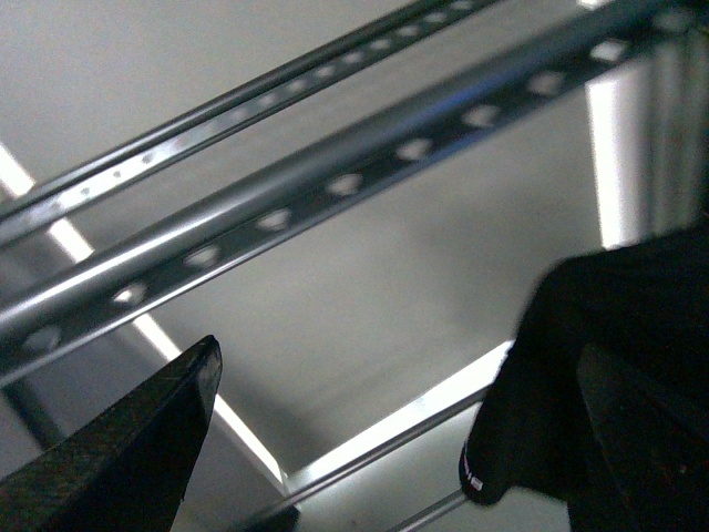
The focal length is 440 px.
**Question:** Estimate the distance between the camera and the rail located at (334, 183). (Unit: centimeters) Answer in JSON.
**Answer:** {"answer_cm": 30.8}

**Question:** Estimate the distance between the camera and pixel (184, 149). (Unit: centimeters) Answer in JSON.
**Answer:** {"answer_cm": 74.8}

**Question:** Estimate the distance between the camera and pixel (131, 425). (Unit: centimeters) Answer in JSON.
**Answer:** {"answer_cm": 6.9}

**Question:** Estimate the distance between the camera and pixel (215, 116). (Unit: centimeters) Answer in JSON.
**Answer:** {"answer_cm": 75.8}

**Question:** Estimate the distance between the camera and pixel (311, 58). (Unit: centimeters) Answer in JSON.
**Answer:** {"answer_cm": 77.2}

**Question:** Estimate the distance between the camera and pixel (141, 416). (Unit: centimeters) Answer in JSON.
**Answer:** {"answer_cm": 7.1}

